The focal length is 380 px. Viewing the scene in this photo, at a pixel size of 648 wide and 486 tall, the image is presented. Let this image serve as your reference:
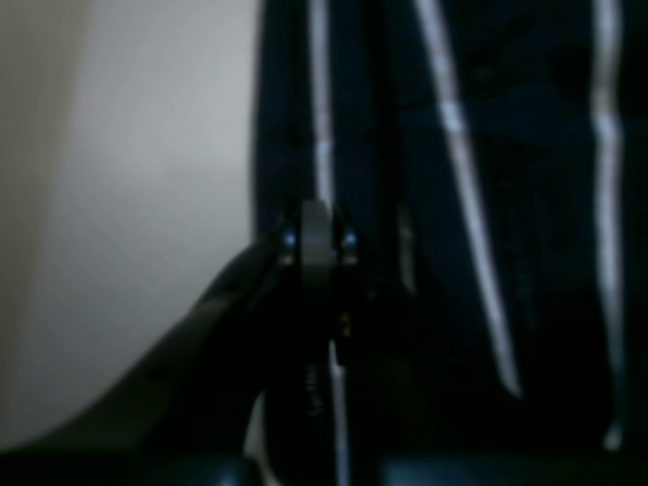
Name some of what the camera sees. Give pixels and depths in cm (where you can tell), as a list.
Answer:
- bare table (149, 165): 15.5 cm
- striped hem (523, 200)

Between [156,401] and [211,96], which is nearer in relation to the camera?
[156,401]

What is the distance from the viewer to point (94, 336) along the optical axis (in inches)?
6.80

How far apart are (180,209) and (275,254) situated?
0.077 metres

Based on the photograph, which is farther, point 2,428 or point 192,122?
point 2,428

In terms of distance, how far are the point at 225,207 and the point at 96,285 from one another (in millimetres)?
79

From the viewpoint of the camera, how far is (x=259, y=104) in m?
0.137

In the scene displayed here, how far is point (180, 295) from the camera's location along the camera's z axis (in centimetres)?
15.3

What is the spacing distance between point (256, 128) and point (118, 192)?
7.2cm

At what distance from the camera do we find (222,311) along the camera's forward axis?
0.072m

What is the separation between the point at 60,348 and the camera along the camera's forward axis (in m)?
0.182

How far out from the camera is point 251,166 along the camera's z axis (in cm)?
13.9

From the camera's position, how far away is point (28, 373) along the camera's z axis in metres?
0.193

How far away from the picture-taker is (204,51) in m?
0.143

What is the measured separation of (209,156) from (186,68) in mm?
36

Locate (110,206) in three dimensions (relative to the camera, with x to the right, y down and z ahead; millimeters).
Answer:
(-94, -16, 165)

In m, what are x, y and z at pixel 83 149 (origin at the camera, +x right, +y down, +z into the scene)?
(-0.109, -0.042, 0.169)
